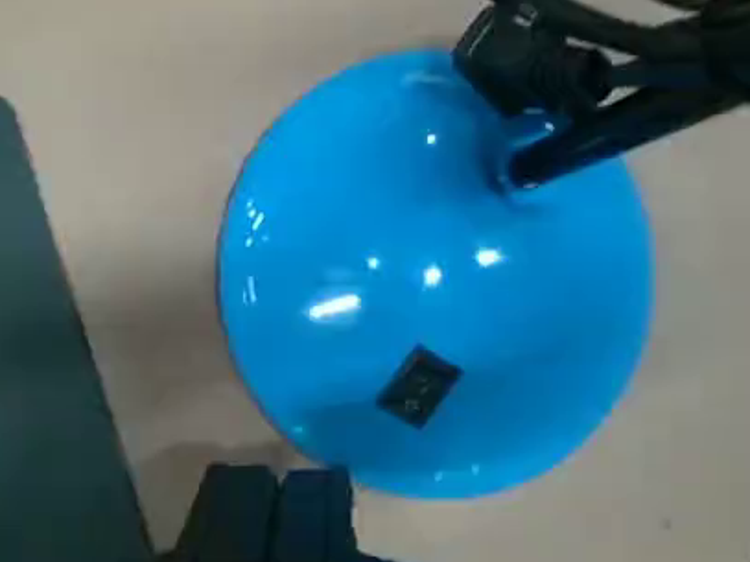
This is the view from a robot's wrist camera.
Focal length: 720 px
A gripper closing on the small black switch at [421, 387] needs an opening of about 20 mm.
